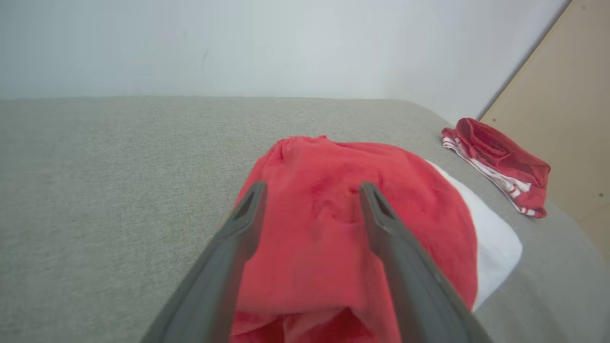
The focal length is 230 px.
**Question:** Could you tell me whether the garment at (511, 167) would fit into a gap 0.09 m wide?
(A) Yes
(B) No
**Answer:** A

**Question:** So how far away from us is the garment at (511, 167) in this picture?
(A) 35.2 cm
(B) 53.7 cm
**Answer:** A

